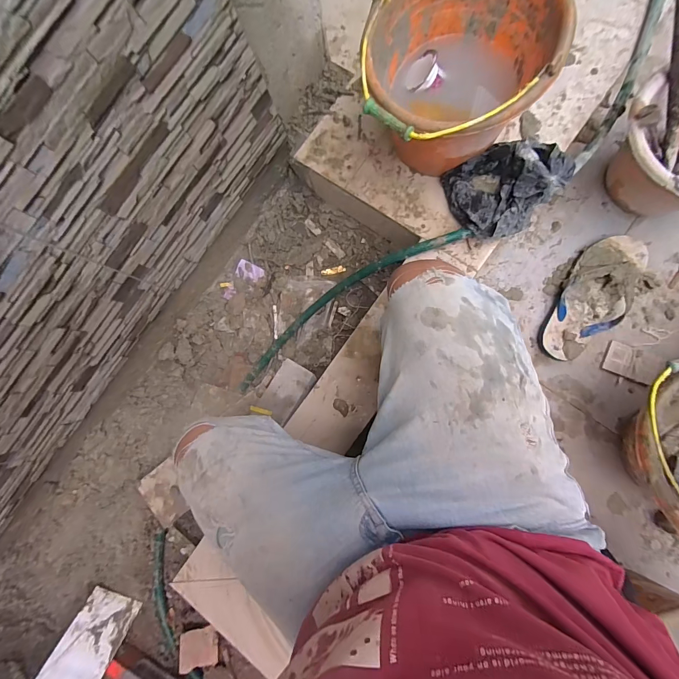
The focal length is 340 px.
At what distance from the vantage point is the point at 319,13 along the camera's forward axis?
23.31 inches

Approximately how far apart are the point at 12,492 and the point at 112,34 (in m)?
0.778

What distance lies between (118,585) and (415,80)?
117.9 cm

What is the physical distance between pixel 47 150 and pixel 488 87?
0.669m

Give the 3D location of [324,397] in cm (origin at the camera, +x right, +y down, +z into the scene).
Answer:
(-2.7, 10.6, 62.0)

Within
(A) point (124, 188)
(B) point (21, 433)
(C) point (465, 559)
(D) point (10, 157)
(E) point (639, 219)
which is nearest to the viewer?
(C) point (465, 559)

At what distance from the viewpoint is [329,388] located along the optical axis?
622 millimetres

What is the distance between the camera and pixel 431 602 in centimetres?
26.1

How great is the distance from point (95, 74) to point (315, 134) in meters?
0.394

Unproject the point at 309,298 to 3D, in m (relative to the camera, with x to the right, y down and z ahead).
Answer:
(-0.071, -0.098, 0.813)

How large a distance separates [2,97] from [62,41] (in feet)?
0.263

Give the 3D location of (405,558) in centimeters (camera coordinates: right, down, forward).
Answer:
(6.1, 20.1, 31.1)

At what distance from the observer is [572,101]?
61.6 cm

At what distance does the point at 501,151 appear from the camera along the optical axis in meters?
0.554

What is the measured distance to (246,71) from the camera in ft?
1.727

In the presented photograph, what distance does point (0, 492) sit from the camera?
2.041 feet

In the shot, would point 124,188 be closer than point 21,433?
Yes

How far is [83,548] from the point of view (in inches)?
30.36

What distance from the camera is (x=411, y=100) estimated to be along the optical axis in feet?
1.896

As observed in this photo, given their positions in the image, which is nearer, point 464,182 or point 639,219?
point 464,182

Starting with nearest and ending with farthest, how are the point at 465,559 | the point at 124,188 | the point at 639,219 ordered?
the point at 465,559 → the point at 124,188 → the point at 639,219

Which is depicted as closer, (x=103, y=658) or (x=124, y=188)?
(x=124, y=188)

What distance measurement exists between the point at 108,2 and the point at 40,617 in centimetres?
114.2
